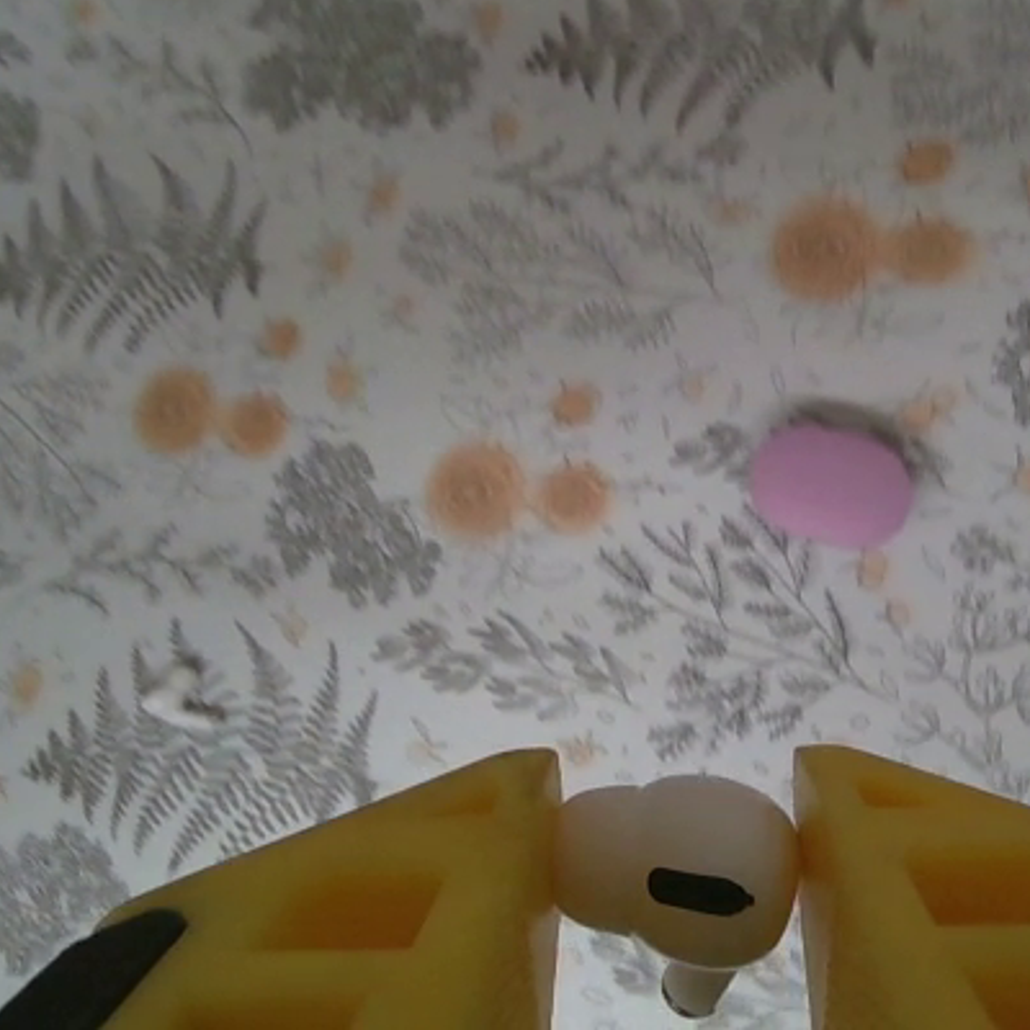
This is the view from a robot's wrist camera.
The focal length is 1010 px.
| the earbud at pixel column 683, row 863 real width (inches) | 0.8 |
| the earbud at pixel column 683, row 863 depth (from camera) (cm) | 8.6 |
